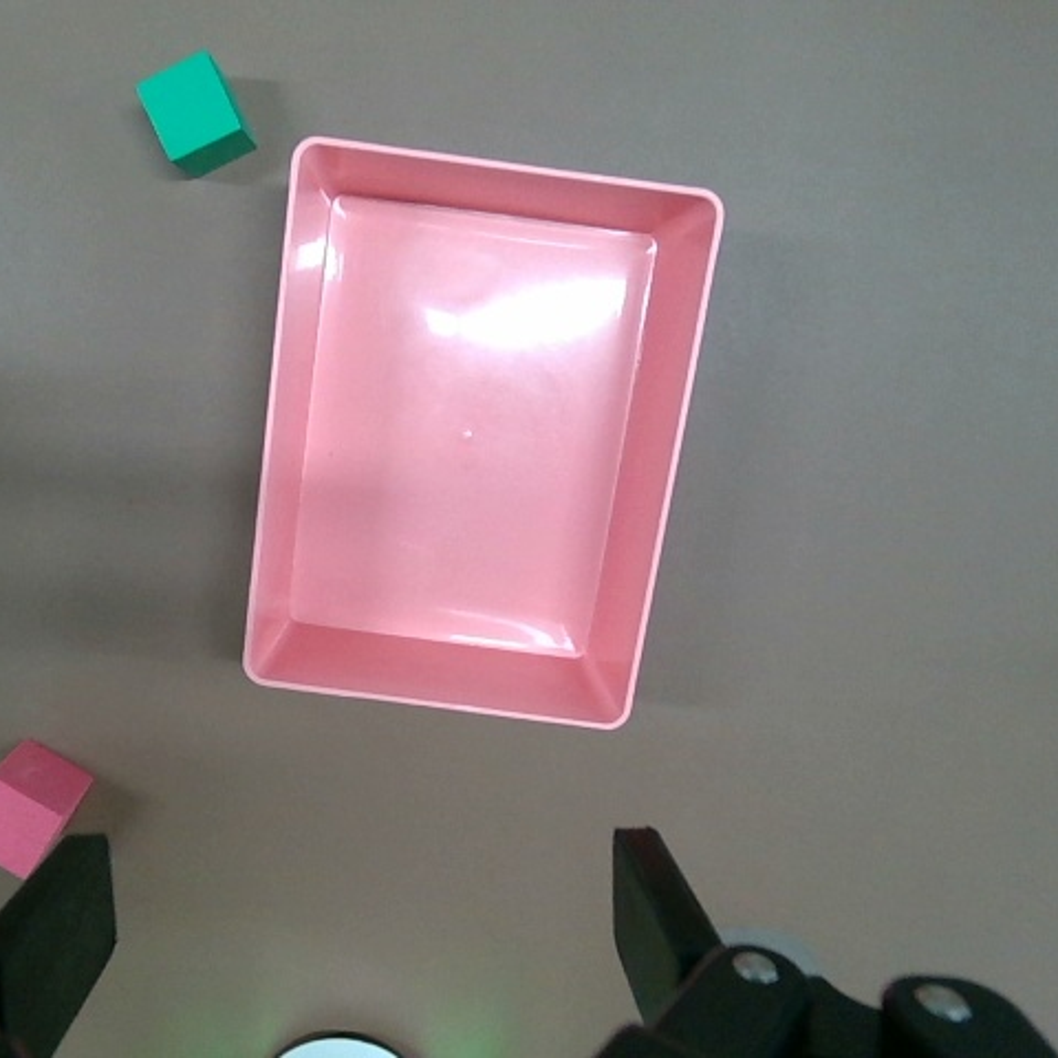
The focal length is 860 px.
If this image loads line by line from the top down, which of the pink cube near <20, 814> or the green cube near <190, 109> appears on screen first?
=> the green cube
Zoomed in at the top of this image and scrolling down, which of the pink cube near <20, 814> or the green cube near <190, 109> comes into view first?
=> the green cube
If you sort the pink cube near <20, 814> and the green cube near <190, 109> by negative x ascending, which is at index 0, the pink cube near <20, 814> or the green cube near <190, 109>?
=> the green cube
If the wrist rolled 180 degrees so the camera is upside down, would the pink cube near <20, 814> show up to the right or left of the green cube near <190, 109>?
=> right
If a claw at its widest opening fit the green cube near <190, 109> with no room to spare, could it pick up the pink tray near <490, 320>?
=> no
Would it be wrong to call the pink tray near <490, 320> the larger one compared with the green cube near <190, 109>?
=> no
